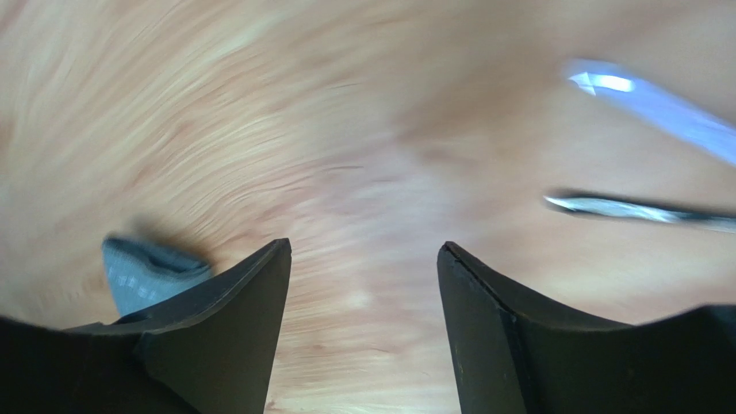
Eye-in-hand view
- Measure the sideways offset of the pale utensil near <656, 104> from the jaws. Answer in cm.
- Right 12.5 cm.
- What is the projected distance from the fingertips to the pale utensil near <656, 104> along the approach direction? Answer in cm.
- 5.1 cm.
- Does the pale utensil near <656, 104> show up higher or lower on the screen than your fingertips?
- Higher.
